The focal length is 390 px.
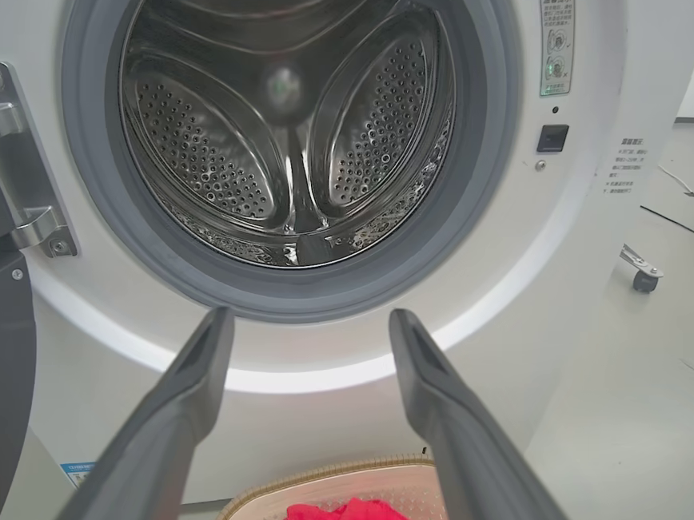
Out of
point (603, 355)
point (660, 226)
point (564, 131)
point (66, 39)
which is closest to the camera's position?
point (66, 39)

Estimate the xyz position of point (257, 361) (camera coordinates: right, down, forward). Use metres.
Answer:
(-0.088, 0.102, 0.382)

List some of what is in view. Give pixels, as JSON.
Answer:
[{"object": "drum", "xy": [287, 119]}]

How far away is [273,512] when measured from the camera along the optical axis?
0.38 meters

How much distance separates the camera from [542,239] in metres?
0.35

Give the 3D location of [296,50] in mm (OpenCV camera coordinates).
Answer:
(-71, -296, 545)

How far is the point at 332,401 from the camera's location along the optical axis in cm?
40.0

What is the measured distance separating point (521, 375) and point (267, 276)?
0.949ft

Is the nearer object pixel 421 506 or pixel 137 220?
pixel 137 220

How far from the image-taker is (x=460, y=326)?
38.6cm

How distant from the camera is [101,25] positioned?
218 mm

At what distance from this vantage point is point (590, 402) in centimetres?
68.4

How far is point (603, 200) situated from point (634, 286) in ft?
2.73

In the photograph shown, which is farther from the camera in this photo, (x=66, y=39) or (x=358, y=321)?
(x=358, y=321)

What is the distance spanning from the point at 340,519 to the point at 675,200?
5.720 feet

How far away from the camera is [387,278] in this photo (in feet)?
1.15

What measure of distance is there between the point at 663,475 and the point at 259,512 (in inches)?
22.50

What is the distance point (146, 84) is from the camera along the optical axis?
0.55m
